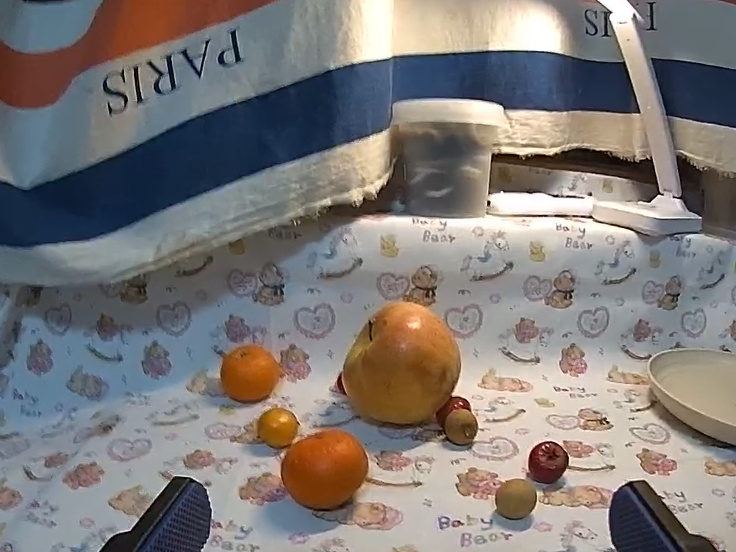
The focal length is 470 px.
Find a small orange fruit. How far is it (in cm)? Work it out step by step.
Location: (324, 468)
Opposite edges: (286, 490), (364, 450)
Apparent span = √((364 − 286)² + (490 − 450)²) = 88 px
True span ≈ 4.9 cm
Depth = focal length × true span / apparent span = 470 × 4.9 / 88 = 26.2 cm
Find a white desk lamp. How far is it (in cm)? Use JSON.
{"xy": [659, 217], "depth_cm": 39.8}
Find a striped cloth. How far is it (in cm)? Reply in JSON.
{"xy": [140, 50], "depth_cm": 27.8}
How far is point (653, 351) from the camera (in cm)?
45.8
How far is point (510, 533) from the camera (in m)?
0.238
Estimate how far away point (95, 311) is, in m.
0.380
